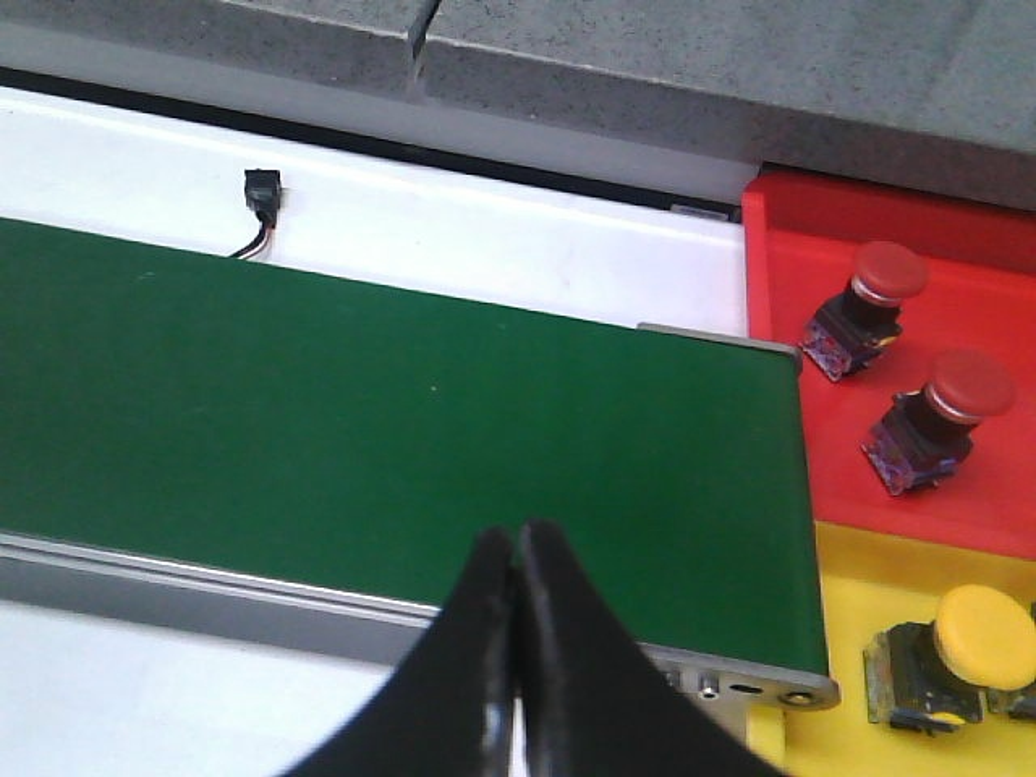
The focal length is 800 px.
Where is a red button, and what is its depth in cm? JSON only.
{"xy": [891, 267], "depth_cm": 40.6}
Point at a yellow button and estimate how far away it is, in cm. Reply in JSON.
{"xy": [983, 630], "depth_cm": 29.1}
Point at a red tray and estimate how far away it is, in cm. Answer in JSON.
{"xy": [806, 222], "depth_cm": 52.2}
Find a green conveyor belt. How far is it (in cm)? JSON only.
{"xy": [211, 411], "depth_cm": 32.5}
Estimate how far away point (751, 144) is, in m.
0.48
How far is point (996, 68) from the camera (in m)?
0.51
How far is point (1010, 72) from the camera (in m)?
0.51
